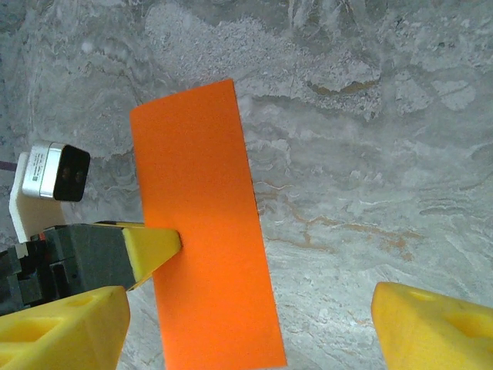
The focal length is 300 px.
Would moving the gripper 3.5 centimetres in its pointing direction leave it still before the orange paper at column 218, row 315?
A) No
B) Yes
B
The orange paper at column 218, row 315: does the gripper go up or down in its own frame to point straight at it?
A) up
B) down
B
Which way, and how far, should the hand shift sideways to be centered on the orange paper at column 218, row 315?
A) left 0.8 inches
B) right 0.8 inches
A
